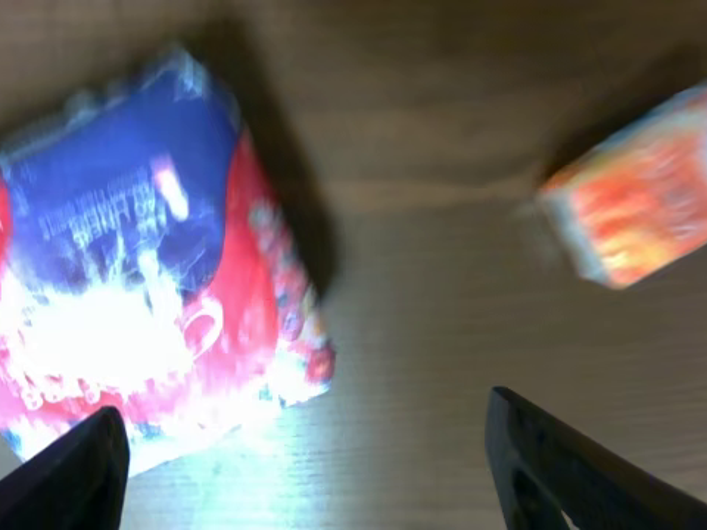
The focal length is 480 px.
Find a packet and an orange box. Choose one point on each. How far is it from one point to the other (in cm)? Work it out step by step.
Packet: pixel (95, 278), depth ≈ 15.9 cm
Orange box: pixel (665, 186), depth ≈ 18.4 cm
Offset in the image plane ≈ 21.4 cm
Depth offset = 18.4 - 15.9 = 2.5 cm
Straight-line distance = √(offset in the image plane² + depth offset²) = √(21.4² + 2.5²) = 21.5 cm
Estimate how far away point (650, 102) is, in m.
0.20
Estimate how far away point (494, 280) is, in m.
0.22
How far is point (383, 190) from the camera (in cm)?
20.8
